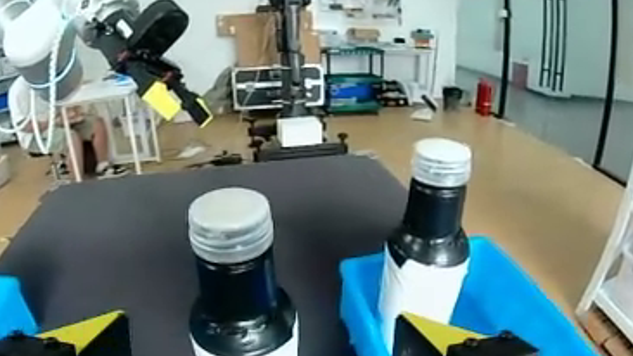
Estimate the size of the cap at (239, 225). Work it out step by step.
Actual size ~ 3.8 cm
Edge pixels: (189, 225), (272, 225)
Apparent size = 272 - 189 = 83 px
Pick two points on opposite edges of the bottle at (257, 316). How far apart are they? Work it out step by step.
Actual size ~ 5.8 cm
Edge pixels: (190, 318), (296, 316)
Apparent size = sqrt((296 - 190)**2 + (318 - 316)**2) = 106 px
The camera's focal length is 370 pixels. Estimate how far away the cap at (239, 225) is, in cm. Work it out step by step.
Distance = focal length * actual size / apparent size = 370 * 3.8 / 83 = 16.9 cm
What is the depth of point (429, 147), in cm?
21.6
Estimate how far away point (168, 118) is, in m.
0.382
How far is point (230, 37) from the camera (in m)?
3.973
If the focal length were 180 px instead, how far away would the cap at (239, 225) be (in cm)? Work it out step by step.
Distance = focal length * actual size / apparent size = 180 * 3.8 / 83 = 8.2 cm
